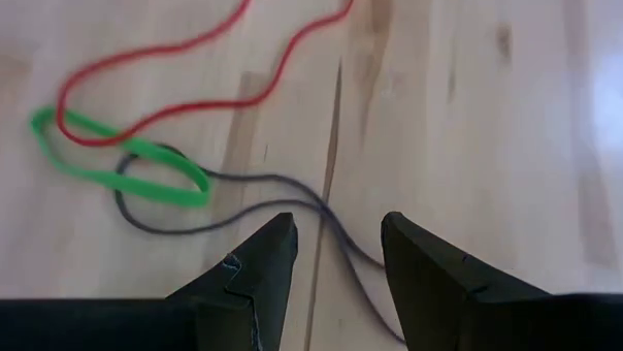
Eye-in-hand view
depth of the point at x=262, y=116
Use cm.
The point at x=262, y=116 sits about 14.7 cm away.
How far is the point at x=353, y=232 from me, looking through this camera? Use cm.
Close to 14.0 cm.
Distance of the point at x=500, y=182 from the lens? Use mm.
It's about 153 mm away.
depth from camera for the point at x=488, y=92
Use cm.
The depth is 16.4 cm.
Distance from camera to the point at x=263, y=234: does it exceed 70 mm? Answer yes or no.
Yes
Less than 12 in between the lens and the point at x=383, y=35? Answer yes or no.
Yes
